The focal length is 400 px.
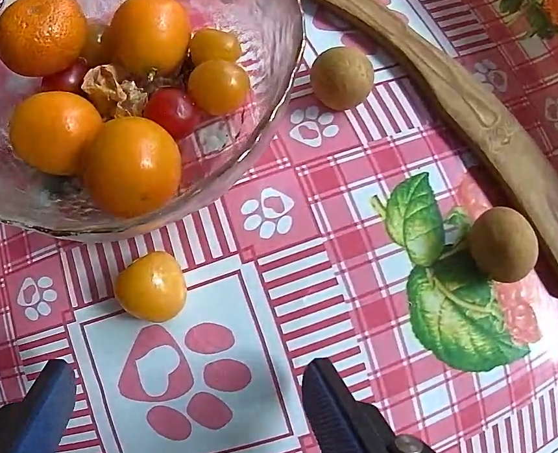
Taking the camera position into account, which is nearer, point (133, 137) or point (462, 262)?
point (133, 137)

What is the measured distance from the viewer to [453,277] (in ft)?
0.47

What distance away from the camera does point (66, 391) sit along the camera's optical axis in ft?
0.30

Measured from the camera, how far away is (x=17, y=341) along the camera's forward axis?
13.2 cm

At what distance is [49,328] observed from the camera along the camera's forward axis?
134 millimetres

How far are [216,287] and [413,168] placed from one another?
0.09 metres

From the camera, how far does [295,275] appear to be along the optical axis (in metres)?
0.14

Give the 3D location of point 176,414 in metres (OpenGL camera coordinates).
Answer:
(-0.035, -0.068, -0.129)

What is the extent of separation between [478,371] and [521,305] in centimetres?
3.3

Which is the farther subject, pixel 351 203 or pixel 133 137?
pixel 351 203

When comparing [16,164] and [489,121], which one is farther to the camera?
[489,121]

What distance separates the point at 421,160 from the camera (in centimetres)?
15.3

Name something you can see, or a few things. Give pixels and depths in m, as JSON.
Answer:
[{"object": "wooden scratcher", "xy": [444, 81], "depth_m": 0.154}, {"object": "yellow berry", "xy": [150, 286], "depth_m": 0.121}]

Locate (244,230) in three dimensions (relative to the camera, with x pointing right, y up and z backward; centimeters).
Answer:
(-1.3, -0.1, -14.5)

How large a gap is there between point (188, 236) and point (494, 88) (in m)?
0.16

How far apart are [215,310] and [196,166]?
5.4cm

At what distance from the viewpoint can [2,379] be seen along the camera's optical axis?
0.13m

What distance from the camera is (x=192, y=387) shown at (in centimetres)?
13.1
